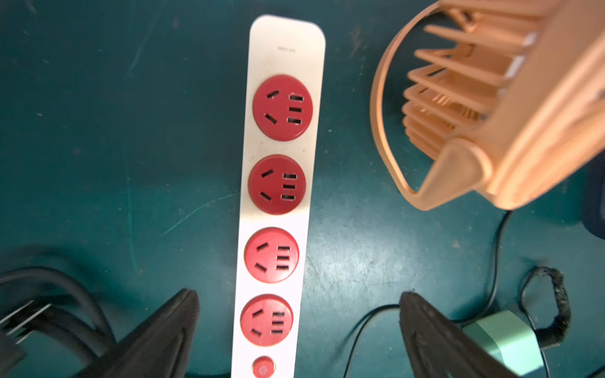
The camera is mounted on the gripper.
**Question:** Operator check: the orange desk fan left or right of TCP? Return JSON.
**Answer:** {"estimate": "right"}

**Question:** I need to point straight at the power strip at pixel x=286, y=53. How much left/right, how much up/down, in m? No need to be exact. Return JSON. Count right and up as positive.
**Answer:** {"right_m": -0.01, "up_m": 0.10}

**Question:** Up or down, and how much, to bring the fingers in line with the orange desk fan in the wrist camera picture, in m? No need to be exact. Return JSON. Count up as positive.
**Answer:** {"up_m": 0.08}

